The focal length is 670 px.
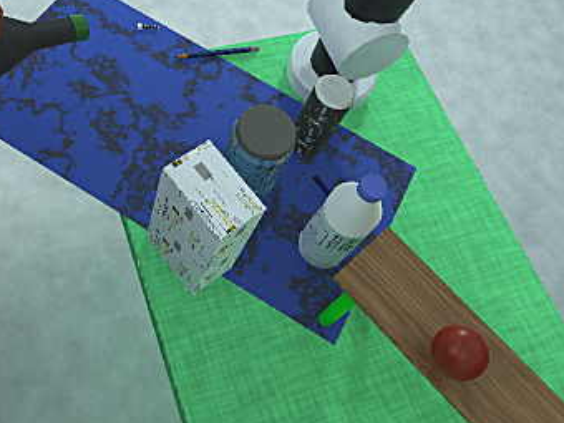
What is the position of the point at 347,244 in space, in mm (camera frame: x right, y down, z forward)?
(76, 38, 816)

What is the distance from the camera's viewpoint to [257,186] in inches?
32.68

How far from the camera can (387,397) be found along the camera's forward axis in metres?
0.847

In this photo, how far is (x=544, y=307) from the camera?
95.8 centimetres

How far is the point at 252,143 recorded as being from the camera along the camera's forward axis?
0.766 m

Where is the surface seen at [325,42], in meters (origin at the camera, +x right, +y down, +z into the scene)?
(0.060, -0.230, 0.907)

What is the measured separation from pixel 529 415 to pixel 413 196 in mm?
326

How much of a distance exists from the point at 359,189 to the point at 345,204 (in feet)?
0.097

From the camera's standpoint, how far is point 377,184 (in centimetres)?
74.7

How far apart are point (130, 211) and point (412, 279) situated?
0.354 meters

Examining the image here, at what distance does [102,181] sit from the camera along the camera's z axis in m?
0.857

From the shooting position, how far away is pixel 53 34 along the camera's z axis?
2.290ft

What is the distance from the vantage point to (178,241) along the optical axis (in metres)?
0.761
